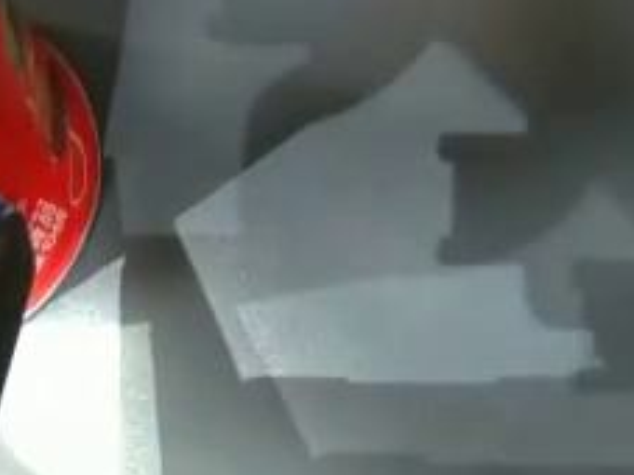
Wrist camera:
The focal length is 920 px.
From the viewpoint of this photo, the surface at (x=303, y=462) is 16.4 centimetres away.
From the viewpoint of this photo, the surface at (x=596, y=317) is 16.9 centimetres away.
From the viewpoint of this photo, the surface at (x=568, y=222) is 17.3 centimetres away.
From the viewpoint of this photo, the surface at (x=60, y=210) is 14.8 centimetres away.
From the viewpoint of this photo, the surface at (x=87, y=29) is 18.1 centimetres away.
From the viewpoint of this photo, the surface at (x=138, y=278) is 17.1 centimetres away.
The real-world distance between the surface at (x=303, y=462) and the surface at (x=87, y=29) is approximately 9.4 centimetres.
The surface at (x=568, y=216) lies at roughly 17.3 centimetres from the camera.
